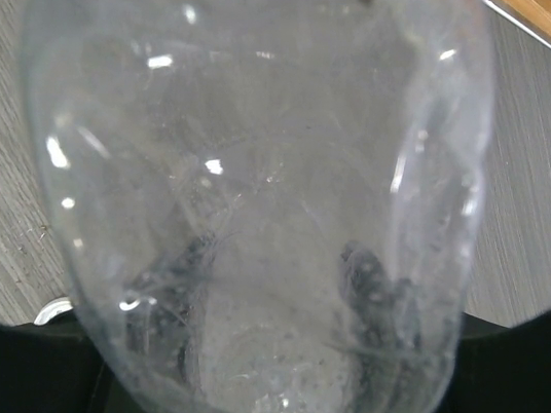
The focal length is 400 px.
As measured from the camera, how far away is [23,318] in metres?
0.221

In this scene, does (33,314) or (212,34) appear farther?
(212,34)

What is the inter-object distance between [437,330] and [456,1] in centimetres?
36.1

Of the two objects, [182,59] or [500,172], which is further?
[500,172]

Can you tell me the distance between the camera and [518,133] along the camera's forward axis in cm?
39.6

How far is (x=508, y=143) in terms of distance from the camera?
39.0 centimetres

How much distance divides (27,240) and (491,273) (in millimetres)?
396

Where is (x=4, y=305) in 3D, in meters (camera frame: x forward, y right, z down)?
(0.216, -0.145, 0.053)

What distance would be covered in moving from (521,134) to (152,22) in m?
0.362

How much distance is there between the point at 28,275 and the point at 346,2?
0.889 feet

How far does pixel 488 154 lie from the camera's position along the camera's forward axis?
1.241ft

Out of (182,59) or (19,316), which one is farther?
(182,59)

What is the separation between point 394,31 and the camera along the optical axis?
0.307 m

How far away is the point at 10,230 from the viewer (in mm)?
214

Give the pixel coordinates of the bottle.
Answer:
[261,190]

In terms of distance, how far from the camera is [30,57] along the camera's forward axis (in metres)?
0.215

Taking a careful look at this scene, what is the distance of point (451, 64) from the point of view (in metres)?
0.352

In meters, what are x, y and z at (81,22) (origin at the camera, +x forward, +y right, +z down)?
(0.224, -0.109, -0.104)
